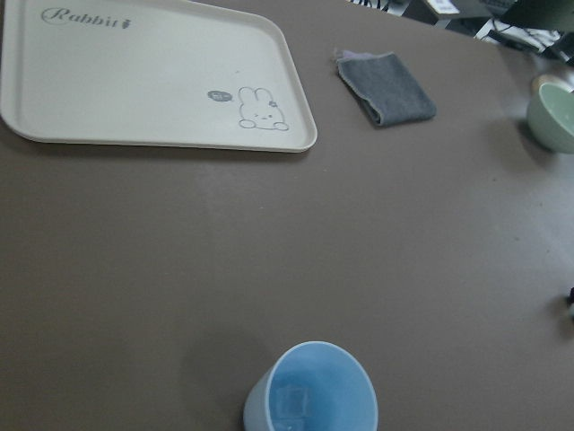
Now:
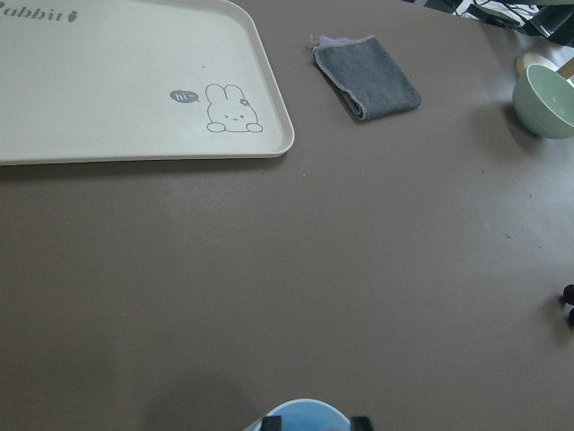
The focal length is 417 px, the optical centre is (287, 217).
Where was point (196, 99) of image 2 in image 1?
[230, 99]
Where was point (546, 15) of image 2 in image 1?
[567, 42]
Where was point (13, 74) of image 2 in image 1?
[77, 70]
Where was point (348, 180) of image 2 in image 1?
[365, 177]
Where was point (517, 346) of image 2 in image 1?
[522, 338]
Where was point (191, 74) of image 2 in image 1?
[227, 77]
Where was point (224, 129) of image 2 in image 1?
[254, 126]
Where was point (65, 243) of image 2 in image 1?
[115, 211]
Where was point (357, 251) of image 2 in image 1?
[371, 240]
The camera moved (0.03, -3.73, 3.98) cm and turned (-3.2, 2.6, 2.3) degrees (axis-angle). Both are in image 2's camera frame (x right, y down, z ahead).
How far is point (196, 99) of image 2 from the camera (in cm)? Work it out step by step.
In image 1: (230, 99)
Lens distortion: small
Without the rotation = (230, 99) rotated by (3.2, -2.6, -2.3) degrees = (204, 75)
Parallax in y = 75 - 99 = -24 px
Pixels from centre = 75 - 217 = -142 px
Depth = (focal length × move down - pixels from centre × move ahead) / parallax = (417 × (-3.73) - (-142) × 3.98) / (-24) = (-1555.41 - (-565.16)) / (-24) = -990.25 / (-24) = 41.3 cm
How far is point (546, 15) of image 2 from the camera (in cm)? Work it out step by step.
In image 1: (567, 42)
Lens distortion: small
Without the rotation = (567, 42) rotated by (3.2, -2.6, -2.3) degrees = (539, 9)
Parallax in x = 539 - 546 = -7 px, too small to triangulate
Depth by eye ≈ 112.7 cm
